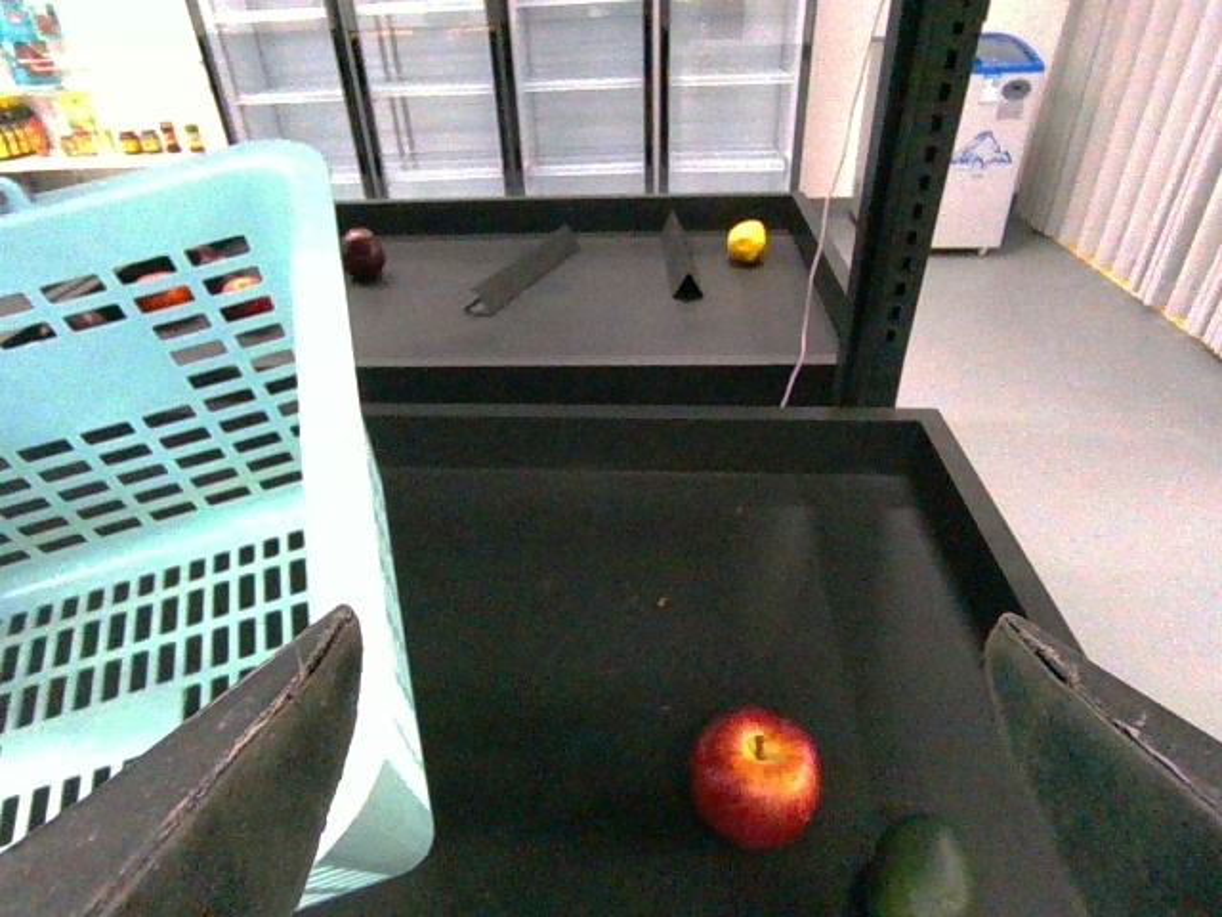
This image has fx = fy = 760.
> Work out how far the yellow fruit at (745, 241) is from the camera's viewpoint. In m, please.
1.349 meters
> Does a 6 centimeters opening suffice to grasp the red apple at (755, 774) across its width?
No
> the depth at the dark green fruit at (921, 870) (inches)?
16.8 inches
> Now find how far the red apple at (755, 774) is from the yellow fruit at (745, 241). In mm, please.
1073 millimeters
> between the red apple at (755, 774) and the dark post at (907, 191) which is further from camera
The dark post
